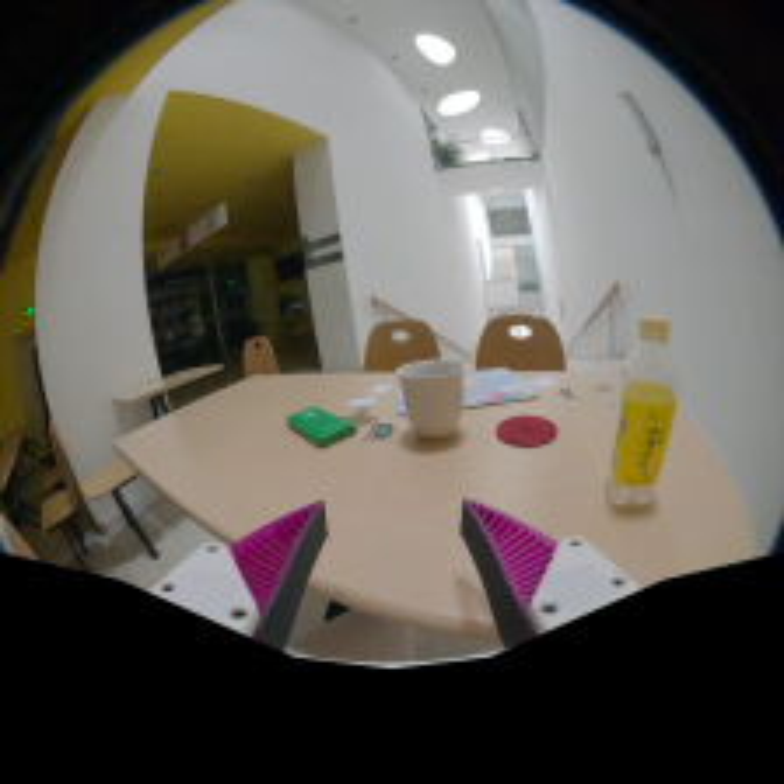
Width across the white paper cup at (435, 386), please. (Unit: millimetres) 66
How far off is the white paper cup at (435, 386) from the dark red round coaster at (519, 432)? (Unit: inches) 5.3
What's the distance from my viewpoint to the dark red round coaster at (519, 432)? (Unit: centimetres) 38.7
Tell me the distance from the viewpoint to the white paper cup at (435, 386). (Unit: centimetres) 36.8
